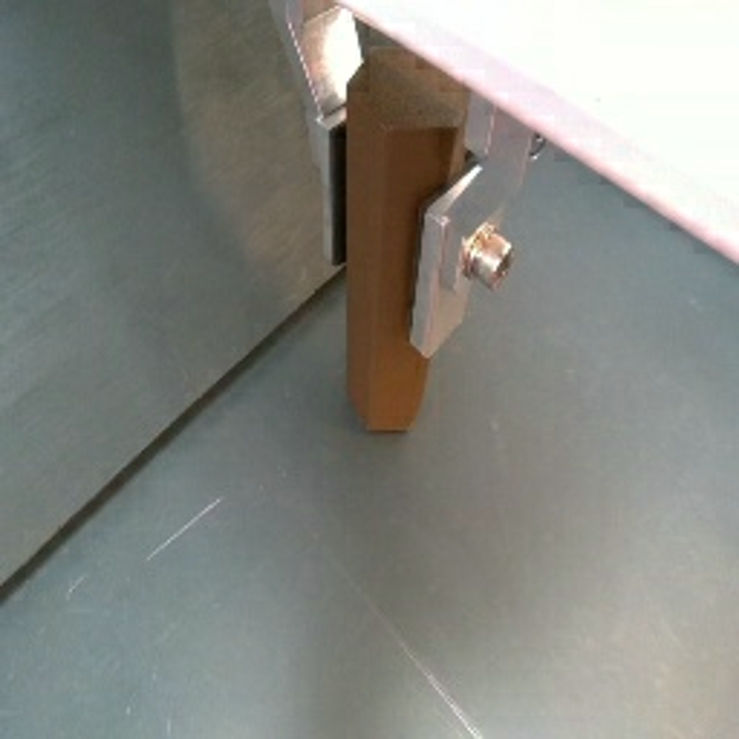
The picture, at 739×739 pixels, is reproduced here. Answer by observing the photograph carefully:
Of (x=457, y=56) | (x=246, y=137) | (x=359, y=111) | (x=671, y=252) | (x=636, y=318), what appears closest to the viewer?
(x=457, y=56)

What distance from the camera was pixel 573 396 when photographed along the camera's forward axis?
0.649 ft

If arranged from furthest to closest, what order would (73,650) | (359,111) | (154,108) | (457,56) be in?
(154,108)
(73,650)
(359,111)
(457,56)

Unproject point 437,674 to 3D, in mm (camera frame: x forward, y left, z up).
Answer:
(147, -25, -74)

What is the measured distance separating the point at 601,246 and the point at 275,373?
0.181m

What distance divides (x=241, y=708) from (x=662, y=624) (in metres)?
0.145

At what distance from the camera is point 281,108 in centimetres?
19.4

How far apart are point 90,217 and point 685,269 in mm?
279

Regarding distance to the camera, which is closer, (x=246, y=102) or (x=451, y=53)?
(x=451, y=53)

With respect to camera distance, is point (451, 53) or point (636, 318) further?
point (636, 318)

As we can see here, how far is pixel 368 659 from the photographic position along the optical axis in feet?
0.486

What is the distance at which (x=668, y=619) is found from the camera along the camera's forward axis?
158 mm

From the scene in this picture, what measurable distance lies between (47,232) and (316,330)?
0.344ft

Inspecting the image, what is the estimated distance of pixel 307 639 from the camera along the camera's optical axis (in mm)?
150

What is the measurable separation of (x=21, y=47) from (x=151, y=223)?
0.053 m

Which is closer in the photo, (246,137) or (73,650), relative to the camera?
(73,650)

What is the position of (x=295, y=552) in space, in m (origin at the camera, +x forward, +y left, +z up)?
(0.163, 0.023, -0.049)

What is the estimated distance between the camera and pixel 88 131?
0.155m

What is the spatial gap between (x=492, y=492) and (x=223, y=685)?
108 mm

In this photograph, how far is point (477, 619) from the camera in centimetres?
15.5

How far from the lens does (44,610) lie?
0.494 ft

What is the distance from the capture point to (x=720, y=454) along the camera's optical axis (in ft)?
0.617

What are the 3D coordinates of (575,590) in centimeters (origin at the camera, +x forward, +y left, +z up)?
(16.1, -7.7, -5.9)
